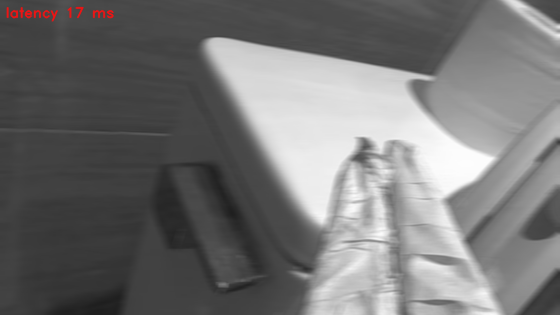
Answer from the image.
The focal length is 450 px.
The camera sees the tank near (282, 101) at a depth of 27.5 cm.
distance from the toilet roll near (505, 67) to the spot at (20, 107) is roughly 38.2 cm
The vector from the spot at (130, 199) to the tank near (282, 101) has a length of 32.7 cm.
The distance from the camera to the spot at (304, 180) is 22.1 cm.
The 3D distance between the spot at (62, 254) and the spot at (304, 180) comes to 44.3 cm.
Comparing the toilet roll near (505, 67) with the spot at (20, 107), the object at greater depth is the spot at (20, 107).
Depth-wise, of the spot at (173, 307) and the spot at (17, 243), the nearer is the spot at (173, 307).
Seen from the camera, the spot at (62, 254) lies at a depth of 55.9 cm.
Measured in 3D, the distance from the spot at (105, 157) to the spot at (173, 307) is 20.8 cm.
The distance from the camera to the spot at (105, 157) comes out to 48.1 cm.
